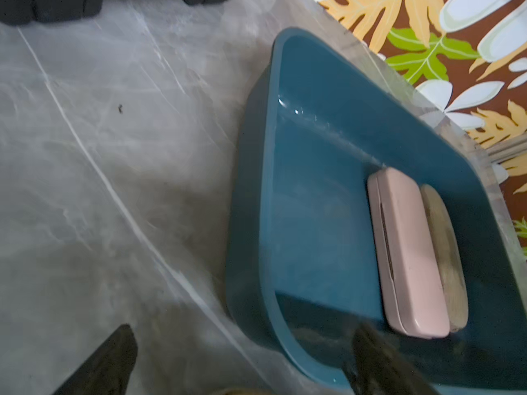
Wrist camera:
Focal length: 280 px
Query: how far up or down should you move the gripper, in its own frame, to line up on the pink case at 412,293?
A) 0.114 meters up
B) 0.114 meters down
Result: B)
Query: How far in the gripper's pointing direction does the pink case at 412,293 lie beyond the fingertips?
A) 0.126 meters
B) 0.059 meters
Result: A)
